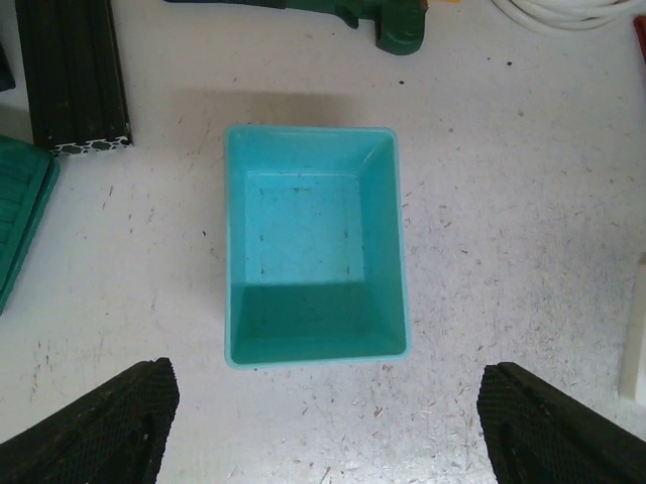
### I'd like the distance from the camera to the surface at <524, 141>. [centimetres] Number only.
34.6

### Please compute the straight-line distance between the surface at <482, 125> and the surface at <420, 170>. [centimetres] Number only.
7.4

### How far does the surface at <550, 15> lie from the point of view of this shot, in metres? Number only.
0.344

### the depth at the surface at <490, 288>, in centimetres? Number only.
32.6

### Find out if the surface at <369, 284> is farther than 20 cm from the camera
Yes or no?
yes

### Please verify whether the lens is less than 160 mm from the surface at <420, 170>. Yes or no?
no

